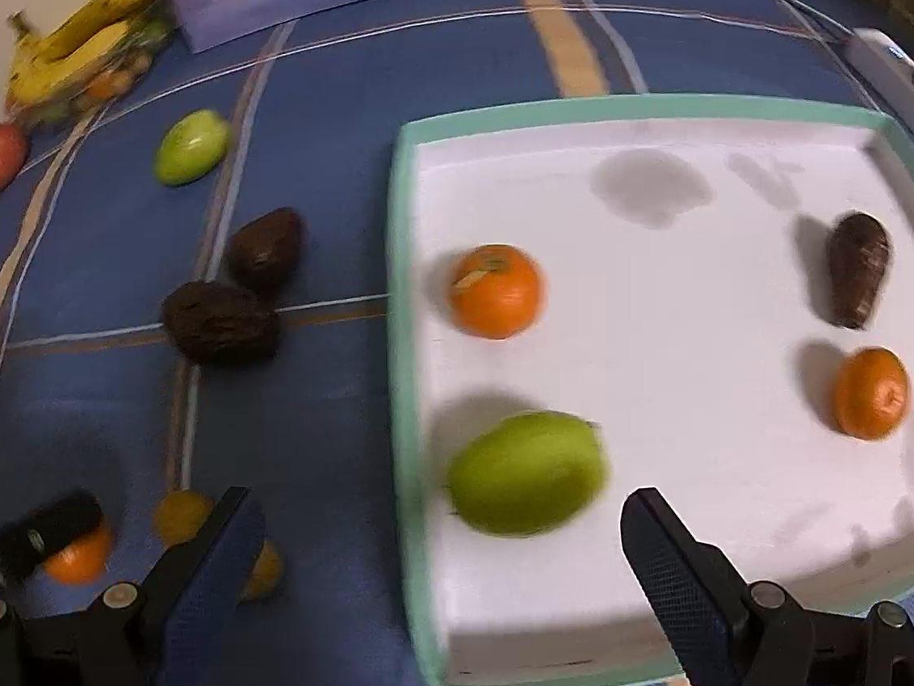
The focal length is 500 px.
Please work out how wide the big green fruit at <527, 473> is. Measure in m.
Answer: 0.050 meters
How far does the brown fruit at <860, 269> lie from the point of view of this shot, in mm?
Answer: 149 millimeters
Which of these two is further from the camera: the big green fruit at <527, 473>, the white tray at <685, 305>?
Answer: the white tray
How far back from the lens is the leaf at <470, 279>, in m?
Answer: 0.171 meters
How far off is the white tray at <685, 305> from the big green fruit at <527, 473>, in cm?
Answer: 10.3 centimeters
